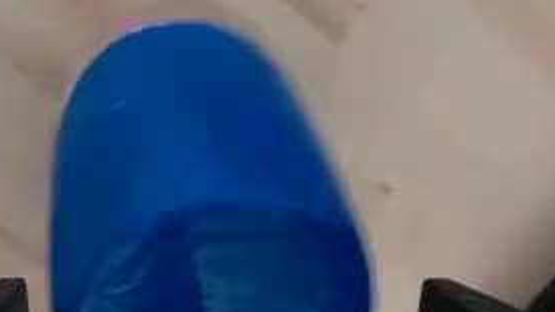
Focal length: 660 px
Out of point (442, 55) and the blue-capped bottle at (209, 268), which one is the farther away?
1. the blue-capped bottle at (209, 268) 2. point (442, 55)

2

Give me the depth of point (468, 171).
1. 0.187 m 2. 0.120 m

1

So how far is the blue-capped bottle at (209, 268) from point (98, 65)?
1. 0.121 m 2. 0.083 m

2

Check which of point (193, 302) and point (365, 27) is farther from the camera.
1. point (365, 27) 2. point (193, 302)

1

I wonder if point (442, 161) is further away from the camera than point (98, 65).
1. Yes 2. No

1

